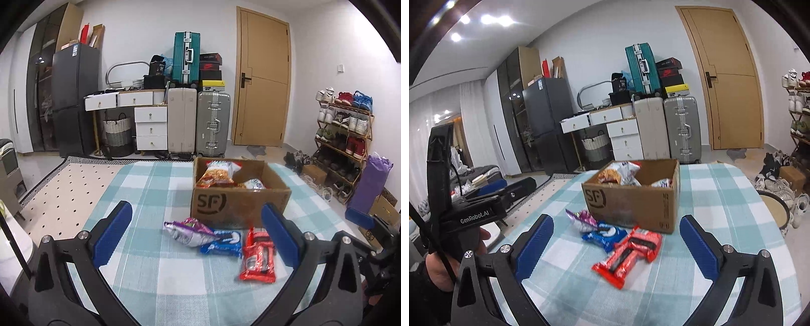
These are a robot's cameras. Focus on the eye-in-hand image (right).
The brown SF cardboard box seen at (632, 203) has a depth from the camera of 28.5 centimeters.
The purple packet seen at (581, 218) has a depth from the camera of 32.5 centimeters.
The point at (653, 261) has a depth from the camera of 23.0 centimeters.
